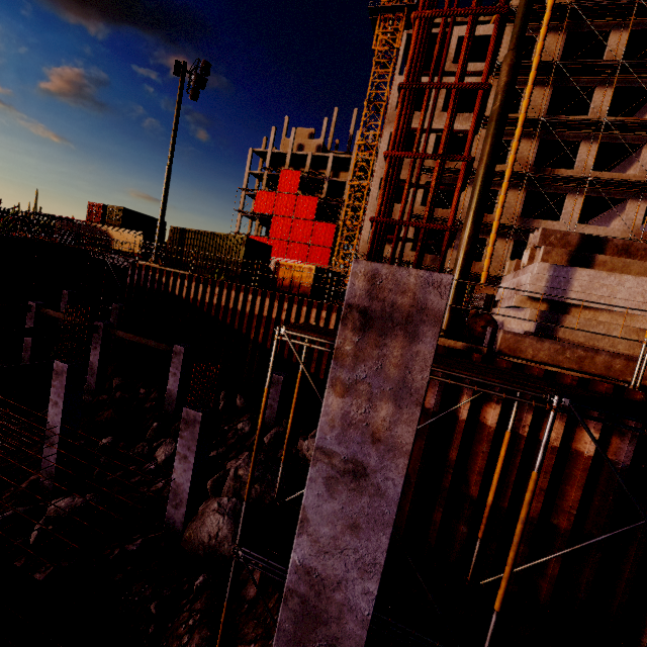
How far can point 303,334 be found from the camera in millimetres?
5176

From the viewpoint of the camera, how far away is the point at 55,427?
10.1 metres

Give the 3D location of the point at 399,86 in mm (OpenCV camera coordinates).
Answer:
(460, -1428, 1948)

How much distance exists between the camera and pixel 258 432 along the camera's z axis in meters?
5.45

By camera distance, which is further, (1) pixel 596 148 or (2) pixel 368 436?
(1) pixel 596 148

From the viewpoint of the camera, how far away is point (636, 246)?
332 inches

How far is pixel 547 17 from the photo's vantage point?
23281mm

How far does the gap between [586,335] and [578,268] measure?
170 cm

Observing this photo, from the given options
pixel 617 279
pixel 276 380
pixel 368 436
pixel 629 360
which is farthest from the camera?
pixel 276 380

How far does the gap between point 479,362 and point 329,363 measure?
9.80 meters

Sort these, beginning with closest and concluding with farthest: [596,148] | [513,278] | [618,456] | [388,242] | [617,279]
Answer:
1. [618,456]
2. [617,279]
3. [513,278]
4. [596,148]
5. [388,242]

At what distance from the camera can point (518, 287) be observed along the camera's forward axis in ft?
30.9

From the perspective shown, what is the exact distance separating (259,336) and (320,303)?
366 centimetres

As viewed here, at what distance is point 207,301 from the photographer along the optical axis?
17.1m

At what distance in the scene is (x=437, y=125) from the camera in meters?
28.0

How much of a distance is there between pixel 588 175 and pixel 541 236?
23389 millimetres

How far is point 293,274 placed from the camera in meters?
17.5

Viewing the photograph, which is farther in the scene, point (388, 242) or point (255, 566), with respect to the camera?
point (388, 242)

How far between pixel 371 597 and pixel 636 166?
36109 millimetres

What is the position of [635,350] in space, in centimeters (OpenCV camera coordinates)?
(771, 66, 800)

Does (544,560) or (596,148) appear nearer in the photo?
(544,560)

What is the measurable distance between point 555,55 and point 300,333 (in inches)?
1355

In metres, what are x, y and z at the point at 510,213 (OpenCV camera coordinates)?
(15.31, -9.01, 26.56)
